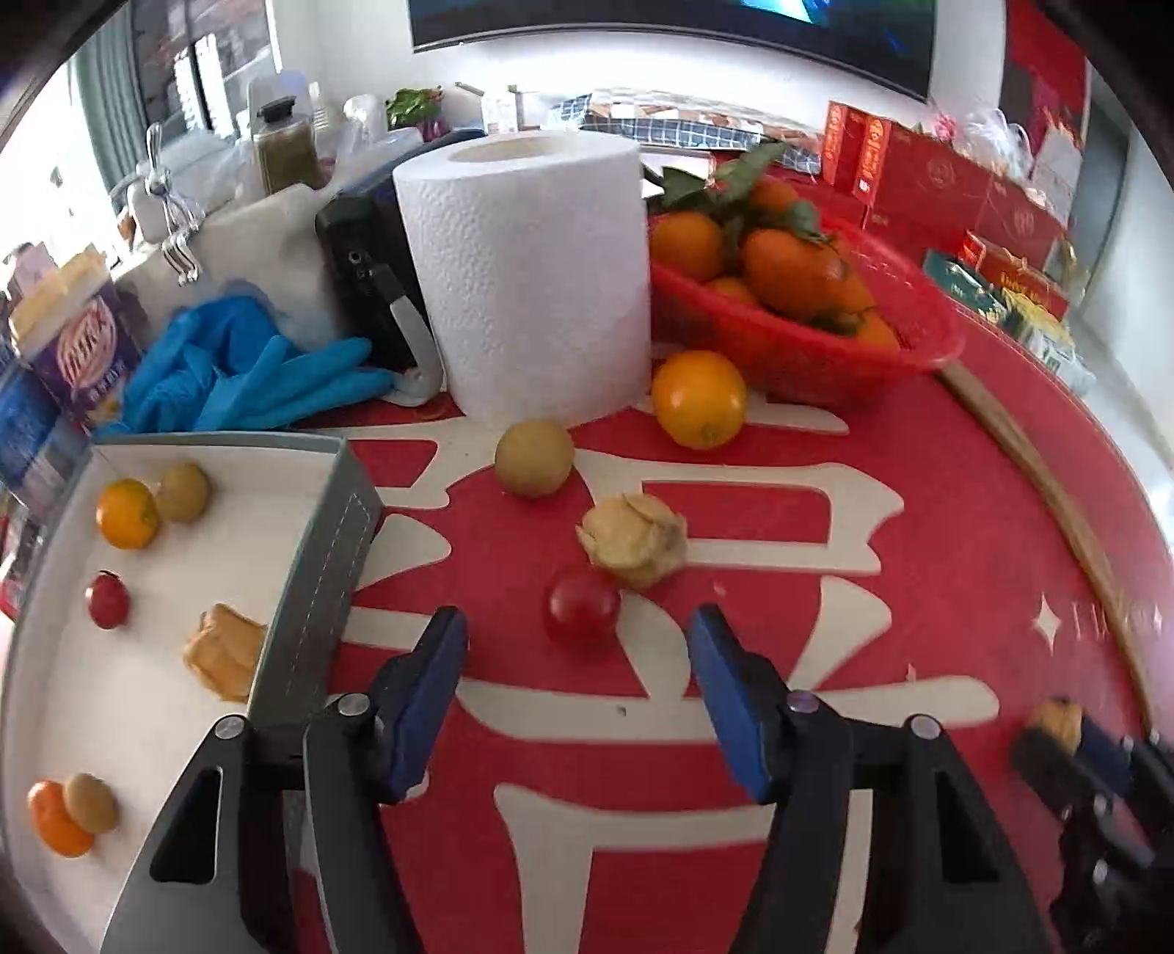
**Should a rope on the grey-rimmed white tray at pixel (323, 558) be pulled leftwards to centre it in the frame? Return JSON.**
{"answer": "no"}

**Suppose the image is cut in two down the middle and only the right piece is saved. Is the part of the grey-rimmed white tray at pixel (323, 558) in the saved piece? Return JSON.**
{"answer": "no"}

